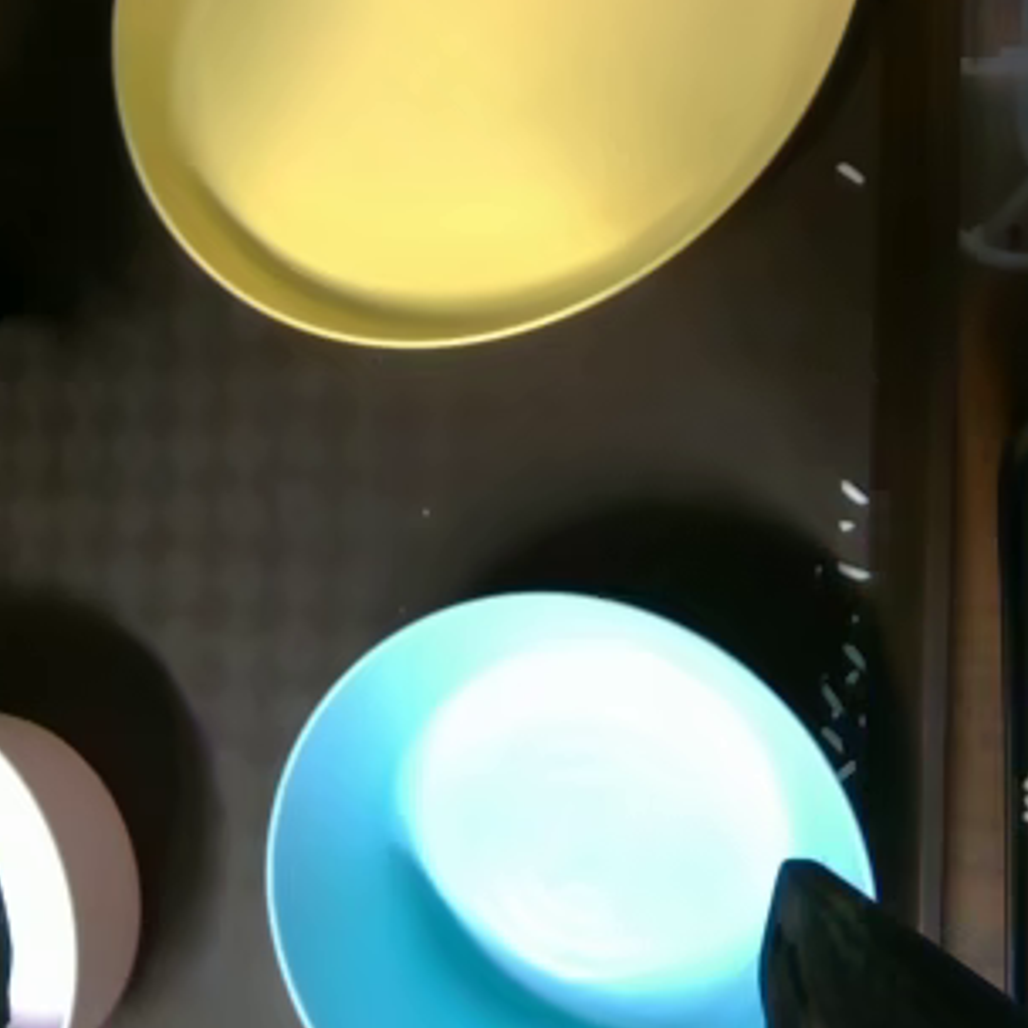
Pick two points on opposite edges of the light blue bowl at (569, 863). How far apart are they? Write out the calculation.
True size ≈ 12.3 cm
Opposite edges: (265, 879), (874, 879)
Size in the image = 874 - 265 = 609 px
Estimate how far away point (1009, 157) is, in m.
0.23
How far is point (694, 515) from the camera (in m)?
0.25
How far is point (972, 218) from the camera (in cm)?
23.0
